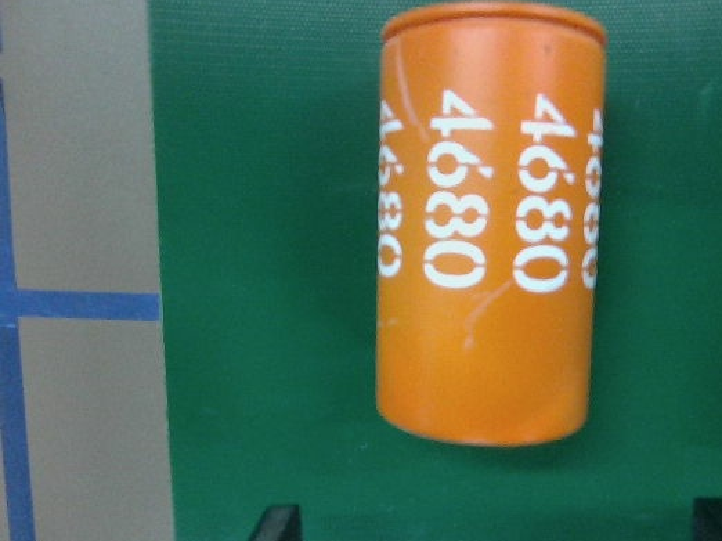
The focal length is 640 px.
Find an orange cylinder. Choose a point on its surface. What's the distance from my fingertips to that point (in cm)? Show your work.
Where the fingertips would meet: at (492, 516), depth ≈ 16.0 cm
Orange cylinder: at (490, 170), depth ≈ 12.2 cm
Forward = object depth − fingertip depth = 12.2 − 16.0 = -3.8 cm
Right of the fingertips ≈ -0.3 cm
Down from the fingertips ≈ -7.9 cm
Straight-line distance = √(forward² + right² + down²) = √((-3.8)² + (-0.3)² + (-7.9)²) = 8.8 cm
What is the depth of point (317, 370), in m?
0.17
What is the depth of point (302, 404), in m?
0.17
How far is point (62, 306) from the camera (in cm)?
23.3
